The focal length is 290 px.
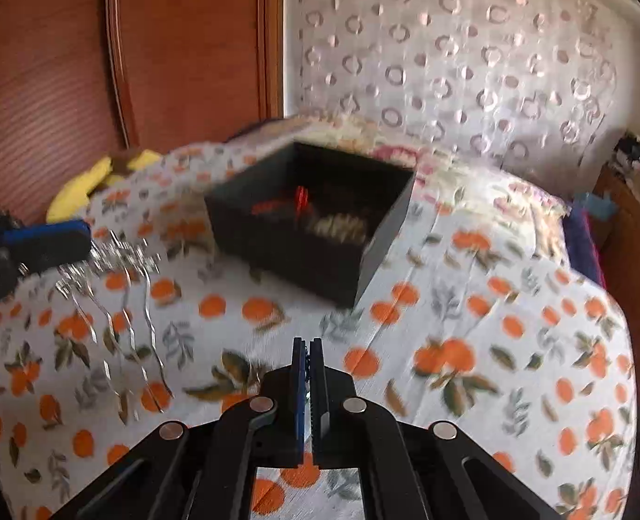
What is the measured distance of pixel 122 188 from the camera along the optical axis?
32.4 cm

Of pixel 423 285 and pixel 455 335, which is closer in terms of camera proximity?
pixel 455 335

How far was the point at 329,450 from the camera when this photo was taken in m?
0.065

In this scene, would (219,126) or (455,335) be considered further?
(219,126)

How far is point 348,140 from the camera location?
1146 millimetres

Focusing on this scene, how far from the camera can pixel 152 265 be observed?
8.61 inches

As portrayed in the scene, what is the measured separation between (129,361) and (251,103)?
1.281m

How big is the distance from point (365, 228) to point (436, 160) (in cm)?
102.5

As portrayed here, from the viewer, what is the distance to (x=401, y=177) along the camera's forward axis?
23.8 centimetres

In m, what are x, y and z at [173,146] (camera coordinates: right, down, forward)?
(-0.516, -0.414, 0.880)

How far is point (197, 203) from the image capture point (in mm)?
289

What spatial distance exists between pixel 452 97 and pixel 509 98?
0.402 m

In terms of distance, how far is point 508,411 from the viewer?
137 mm

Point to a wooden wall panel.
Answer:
[74, 78]

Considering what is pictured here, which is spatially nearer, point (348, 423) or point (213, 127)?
point (348, 423)

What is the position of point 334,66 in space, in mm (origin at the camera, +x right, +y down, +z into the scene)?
(122, -1440, 1780)

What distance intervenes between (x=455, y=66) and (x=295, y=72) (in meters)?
1.209

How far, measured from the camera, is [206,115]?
3.141ft
